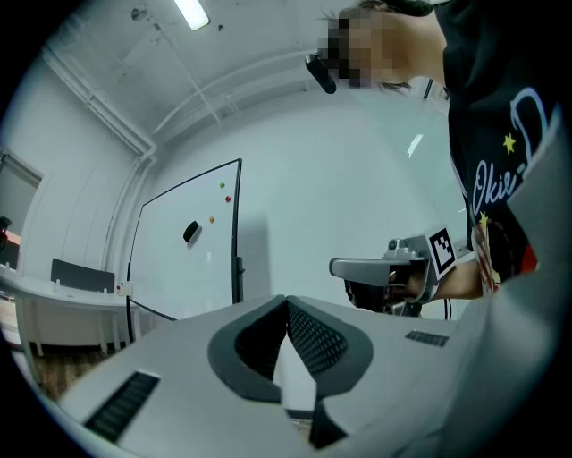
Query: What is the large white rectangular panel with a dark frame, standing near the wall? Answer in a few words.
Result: A whiteboard
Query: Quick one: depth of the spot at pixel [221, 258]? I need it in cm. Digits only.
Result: 53.9
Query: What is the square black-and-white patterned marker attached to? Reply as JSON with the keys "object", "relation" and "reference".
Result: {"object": "black-and-white square marker", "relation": "on", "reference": "grey hand-held device"}
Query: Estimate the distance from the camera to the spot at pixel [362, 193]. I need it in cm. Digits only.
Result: 82.4
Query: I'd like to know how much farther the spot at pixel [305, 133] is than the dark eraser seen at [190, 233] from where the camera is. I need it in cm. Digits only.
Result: 53.8
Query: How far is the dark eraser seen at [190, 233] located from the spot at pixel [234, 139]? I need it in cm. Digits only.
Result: 131.5
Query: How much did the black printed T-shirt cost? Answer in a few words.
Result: Can't tell from the photo
